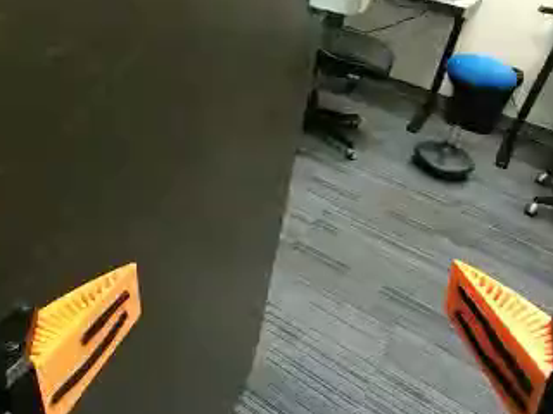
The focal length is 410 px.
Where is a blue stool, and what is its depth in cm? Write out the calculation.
Location: (484, 83)
Opposite edges: (433, 174), (492, 57)
Apparent size = √((492 − 433)² + (174 − 57)²) = 131 px
Actual size ≈ 60.3 cm
Depth = focal length × actual size / apparent size = 410 × 60.3 / 131 = 188.7 cm
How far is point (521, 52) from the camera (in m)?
2.539
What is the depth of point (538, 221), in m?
1.944
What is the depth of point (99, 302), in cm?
15.5
